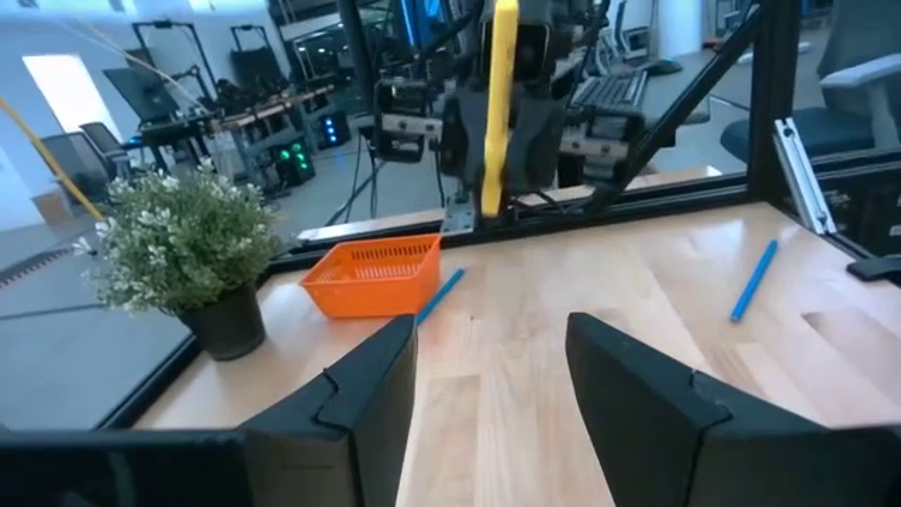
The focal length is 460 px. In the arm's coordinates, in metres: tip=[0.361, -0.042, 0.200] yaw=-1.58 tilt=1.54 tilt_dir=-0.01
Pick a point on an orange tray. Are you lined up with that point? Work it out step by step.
Orange tray: pixel (352, 289)
Spot straight below the gripper: below the picture
Gap right in the picture ≈ -0.159 m
Gap up in the picture ≈ 0.383 m
Picture right, in the arm's axes = (cos(yaw), sin(yaw)) = (cos(-1.58), sin(-1.58)) = (-0.009, -1.000)
Picture up, in the arm's axes = (-sin(yaw), cos(yaw)) = (1.000, -0.009)
Move = gap right × picture right + gap up × picture up = -0.159 × (-0.009, -1.000) + 0.383 × (1.000, -0.009) = (0.384, 0.156) m
Goal = tip + move = (0.361, -0.042) + (0.384, 0.156) = (0.745, 0.114) m
Distance to move = √(0.384² + 0.156²) = 0.414 m
Lined up (within 0.02 m)? 0.414 ≥ 0.02, so no
